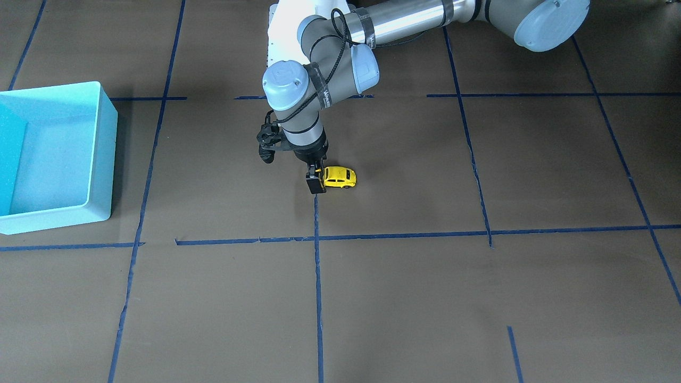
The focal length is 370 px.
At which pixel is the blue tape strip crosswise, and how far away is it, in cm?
(616, 231), 87.5 cm
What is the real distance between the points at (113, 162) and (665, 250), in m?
1.31
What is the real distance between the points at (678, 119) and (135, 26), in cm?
155.8
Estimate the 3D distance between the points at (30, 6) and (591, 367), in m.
1.72
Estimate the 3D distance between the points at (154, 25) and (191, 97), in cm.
29.6
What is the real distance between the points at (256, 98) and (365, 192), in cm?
39.4
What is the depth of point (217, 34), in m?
1.07
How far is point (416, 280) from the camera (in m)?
0.81
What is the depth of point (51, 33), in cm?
104.4
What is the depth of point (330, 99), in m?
0.63
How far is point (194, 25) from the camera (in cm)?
107.6
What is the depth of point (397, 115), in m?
0.98
